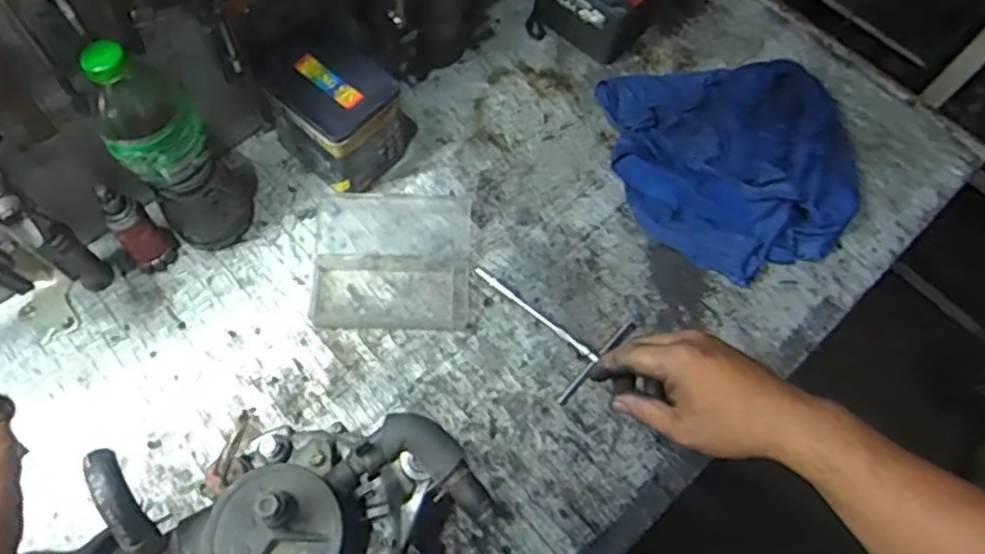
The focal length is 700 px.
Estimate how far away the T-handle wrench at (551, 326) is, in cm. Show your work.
Edges: (476, 266), (566, 404)
Physical span parallel to the image plane ≈ 17.1 cm
Span in the image = √((566 - 476)² + (404 - 266)²) = 165 px
Depth = focal length × physical span / span in the image = 700 × 17.1 / 165 = 72.5 cm
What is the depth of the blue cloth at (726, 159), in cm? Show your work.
Edges: (612, 168), (859, 168)
Physical span parallel to the image plane ≈ 27.0 cm
Span in the image = 859 - 612 = 247 px
Depth = focal length × physical span / span in the image = 700 × 27.0 / 247 = 76.5 cm
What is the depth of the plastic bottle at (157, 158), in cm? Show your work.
Edges: (79, 57), (246, 233)
Physical span parallel to the image plane ≈ 22.1 cm
Span in the image = √((246 - 79)² + (233 - 57)²) = 243 px
Depth = focal length × physical span / span in the image = 700 × 22.1 / 243 = 63.7 cm
